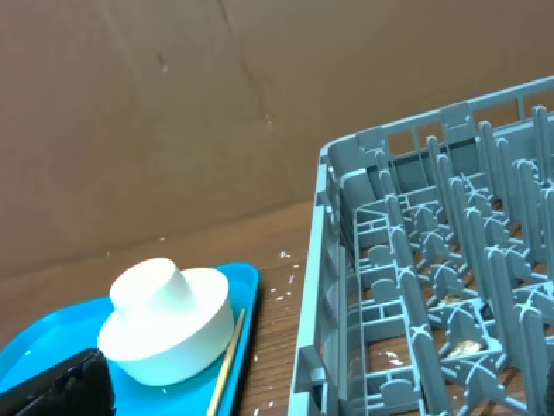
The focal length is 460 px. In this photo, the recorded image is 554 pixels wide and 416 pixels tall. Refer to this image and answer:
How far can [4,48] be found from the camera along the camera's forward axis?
0.62 m

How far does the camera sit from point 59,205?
0.73m

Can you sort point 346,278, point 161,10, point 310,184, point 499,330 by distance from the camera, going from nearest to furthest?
point 499,330 < point 346,278 < point 161,10 < point 310,184

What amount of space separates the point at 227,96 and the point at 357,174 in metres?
0.21

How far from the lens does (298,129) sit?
60.8 centimetres

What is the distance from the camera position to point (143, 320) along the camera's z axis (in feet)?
1.26

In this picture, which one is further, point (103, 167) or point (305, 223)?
point (103, 167)

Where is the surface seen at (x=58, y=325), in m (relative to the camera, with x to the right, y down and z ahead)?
(-0.256, 0.138, 0.569)

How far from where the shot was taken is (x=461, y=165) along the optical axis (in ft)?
1.61

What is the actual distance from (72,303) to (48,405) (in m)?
0.60

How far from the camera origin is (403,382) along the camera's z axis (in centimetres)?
27.7

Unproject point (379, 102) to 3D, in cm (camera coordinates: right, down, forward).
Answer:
(13.2, -13.5, 57.3)

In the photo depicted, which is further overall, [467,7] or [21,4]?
[21,4]

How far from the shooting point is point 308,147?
617 millimetres

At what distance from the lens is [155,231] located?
720 millimetres

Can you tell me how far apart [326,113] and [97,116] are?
1.018 ft

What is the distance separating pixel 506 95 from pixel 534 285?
0.23 meters

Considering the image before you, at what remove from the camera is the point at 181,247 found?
2.175ft

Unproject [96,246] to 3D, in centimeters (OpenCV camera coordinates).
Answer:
(-28.0, 6.0, 75.2)

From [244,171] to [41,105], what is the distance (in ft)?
0.94

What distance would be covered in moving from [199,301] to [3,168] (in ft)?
1.59

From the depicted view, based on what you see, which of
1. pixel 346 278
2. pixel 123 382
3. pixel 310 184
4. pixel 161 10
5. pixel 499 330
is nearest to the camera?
pixel 499 330

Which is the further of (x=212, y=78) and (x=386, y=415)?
(x=212, y=78)
